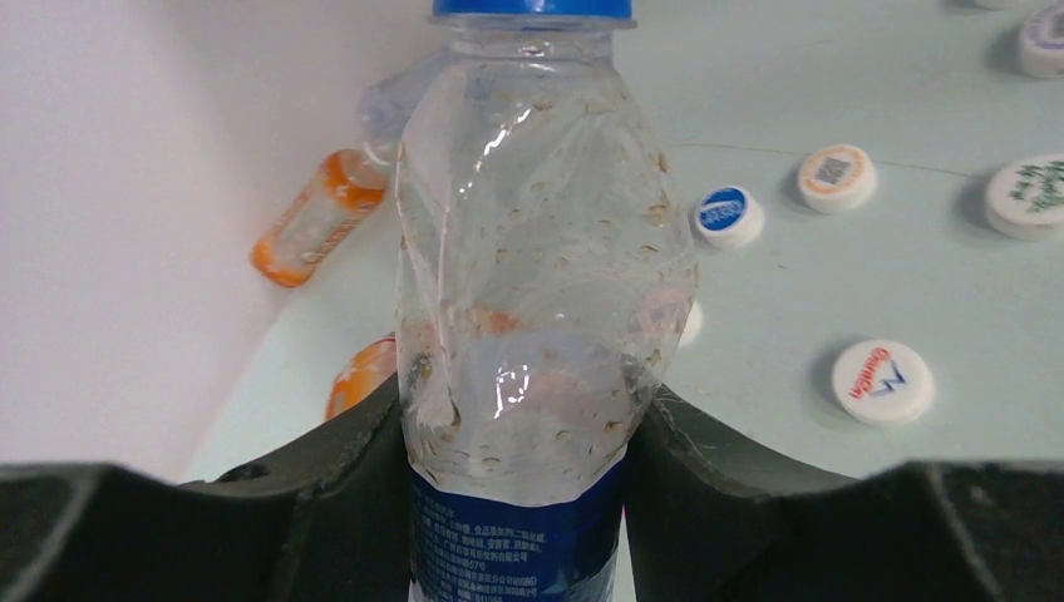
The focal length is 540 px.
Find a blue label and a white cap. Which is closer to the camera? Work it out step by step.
Blue label: at (722, 210), depth ≈ 26.7 cm
White cap: at (881, 375), depth ≈ 19.6 cm
Compare the depths: 19.6 < 26.7
Closer to the camera: white cap
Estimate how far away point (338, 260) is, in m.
0.578
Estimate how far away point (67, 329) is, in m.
0.541
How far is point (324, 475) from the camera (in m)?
0.070
